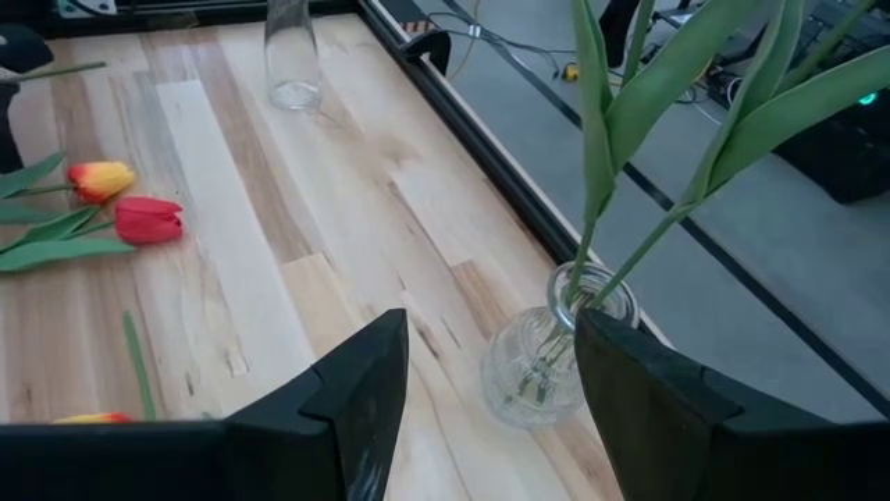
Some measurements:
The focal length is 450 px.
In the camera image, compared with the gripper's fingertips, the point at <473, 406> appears lower.
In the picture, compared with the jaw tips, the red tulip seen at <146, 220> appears higher.
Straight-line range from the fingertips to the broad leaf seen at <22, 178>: 44.6 cm.
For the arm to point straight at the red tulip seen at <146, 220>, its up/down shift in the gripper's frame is 4.1 cm down.
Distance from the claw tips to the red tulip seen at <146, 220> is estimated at 33.8 cm.
